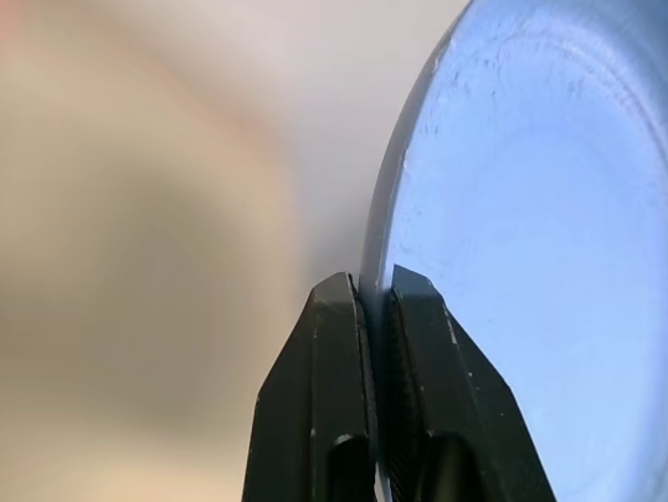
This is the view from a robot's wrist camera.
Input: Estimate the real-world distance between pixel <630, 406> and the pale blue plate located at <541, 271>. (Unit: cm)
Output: 7.2 centimetres
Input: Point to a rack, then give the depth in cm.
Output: Not in frame
